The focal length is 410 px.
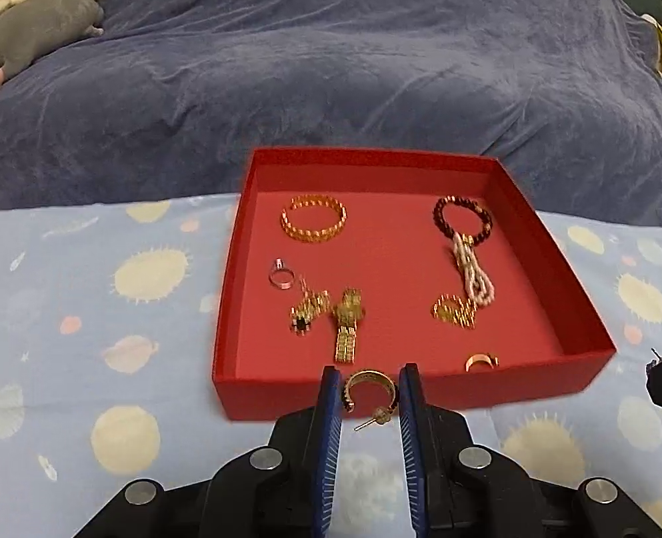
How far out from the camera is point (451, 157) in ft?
1.237

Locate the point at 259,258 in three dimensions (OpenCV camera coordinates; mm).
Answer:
(-58, -9, 327)

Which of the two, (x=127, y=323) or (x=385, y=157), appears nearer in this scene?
(x=127, y=323)

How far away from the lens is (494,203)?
38.4 cm

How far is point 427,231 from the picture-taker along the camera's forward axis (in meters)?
0.364

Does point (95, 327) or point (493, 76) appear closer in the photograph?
point (95, 327)

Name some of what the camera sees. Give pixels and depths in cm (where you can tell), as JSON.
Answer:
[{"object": "gold bracelet", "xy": [315, 217]}, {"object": "pearl strand", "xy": [472, 273]}, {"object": "gold hoop earring", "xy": [368, 385]}, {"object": "dark bead bracelet", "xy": [461, 217]}, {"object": "ring", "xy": [278, 276]}, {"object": "red tray", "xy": [503, 397], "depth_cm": 22.7}]

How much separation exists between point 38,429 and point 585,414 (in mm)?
363

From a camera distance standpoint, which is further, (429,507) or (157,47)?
(157,47)

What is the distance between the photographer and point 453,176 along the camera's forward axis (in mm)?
391

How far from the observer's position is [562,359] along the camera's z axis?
206 mm

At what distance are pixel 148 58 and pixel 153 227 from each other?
2.013ft

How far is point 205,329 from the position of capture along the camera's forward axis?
272 mm

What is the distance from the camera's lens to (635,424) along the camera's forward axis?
223 millimetres

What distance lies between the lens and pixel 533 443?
0.713ft

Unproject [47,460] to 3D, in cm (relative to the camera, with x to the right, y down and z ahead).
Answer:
(-17.6, 11.2, 18.7)

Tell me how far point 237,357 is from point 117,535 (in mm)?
203

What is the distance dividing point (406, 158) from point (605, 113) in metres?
0.739
